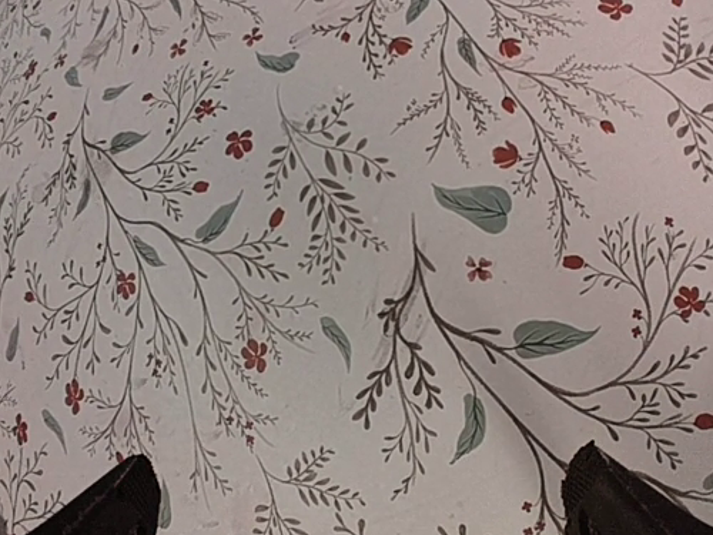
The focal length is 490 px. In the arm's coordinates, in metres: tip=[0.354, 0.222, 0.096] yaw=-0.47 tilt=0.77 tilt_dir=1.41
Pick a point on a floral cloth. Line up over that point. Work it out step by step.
Floral cloth: pixel (361, 207)
Where the gripper would land: (427, 433)
Gap right in the image ≈ -0.024 m
Gap up in the image ≈ 0.094 m
Image right, in the arm's axes = (cos(yaw), sin(yaw)) = (cos(-0.47), sin(-0.47)) = (0.892, -0.453)
Image up, in the arm's axes = (-sin(yaw), cos(yaw)) = (0.453, 0.892)
Move = gap right * image right + gap up * image up = -0.024 * (0.892, -0.453) + 0.094 * (0.453, 0.892) = (0.021, 0.095) m
New position = tip + move = (0.354, 0.222) + (0.021, 0.095) = (0.375, 0.317) m
Distance to move = sqrt(0.021^2 + 0.095^2) = 0.097 m
Lined up before moving (within 0.02 m)? 0.097 >= 0.02, so no
